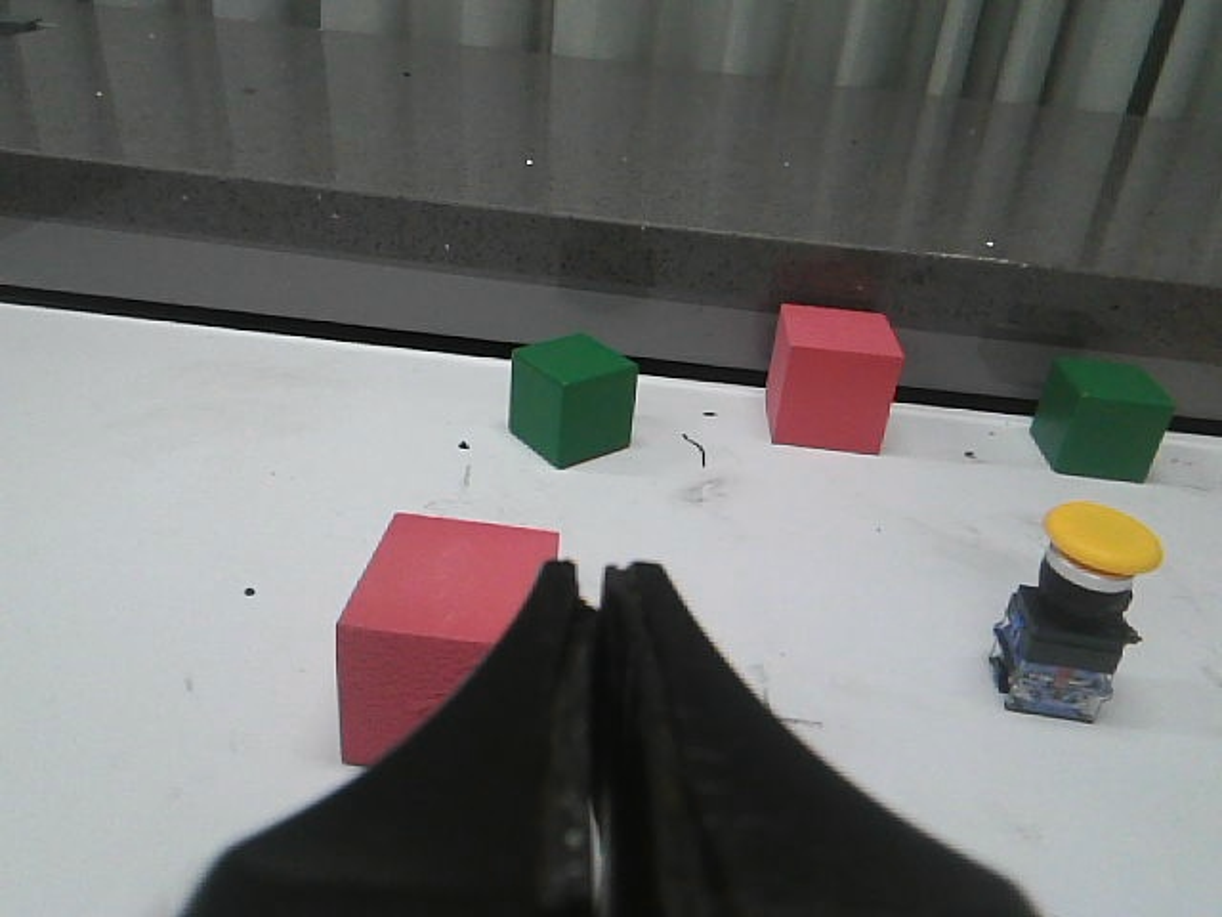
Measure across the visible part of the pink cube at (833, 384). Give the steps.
Actual span ≈ 8.0 cm
Endpoints: (826, 447), (842, 310)
Span in the image = √((842 − 826)² + (447 − 310)²) = 138 px
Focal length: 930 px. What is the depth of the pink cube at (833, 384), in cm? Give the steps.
Distance from the camera = focal length × actual span ÷ span in the image = 930 × 8.0 ÷ 138 = 53.9 cm
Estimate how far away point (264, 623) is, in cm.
36.3
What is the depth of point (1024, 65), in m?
1.10
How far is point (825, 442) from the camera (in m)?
0.52
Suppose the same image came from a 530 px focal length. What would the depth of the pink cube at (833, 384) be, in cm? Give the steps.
Distance from the camera = focal length × actual span ÷ span in the image = 530 × 8.0 ÷ 138 = 30.7 cm
